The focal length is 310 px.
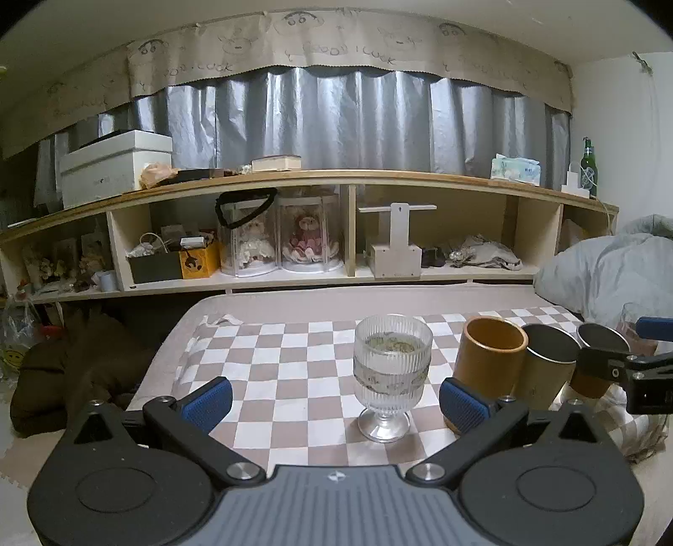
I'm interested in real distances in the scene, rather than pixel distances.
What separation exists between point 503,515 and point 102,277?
3.557 ft

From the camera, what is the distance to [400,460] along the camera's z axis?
11.34 inches

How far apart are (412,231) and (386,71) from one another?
23.67 inches

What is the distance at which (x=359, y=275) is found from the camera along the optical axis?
0.858 m

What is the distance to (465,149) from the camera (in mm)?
1008

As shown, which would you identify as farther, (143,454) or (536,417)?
(536,417)

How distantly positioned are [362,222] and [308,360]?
69.1cm

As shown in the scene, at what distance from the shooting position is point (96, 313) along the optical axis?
78.5 centimetres

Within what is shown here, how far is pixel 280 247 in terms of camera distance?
2.986 feet

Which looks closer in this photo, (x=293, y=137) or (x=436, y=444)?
(x=436, y=444)

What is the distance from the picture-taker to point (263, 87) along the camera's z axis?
861 millimetres

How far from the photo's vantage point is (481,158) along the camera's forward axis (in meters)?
1.025

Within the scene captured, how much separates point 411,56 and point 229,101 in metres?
0.668

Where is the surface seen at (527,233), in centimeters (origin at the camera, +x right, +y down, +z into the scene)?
(72.0, -27.3, 99.7)

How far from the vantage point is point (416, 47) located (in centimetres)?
80.6

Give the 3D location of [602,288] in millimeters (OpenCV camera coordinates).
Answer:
(688, -46, 591)

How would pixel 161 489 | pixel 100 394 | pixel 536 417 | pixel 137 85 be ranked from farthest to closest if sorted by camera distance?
pixel 137 85 > pixel 100 394 > pixel 536 417 > pixel 161 489
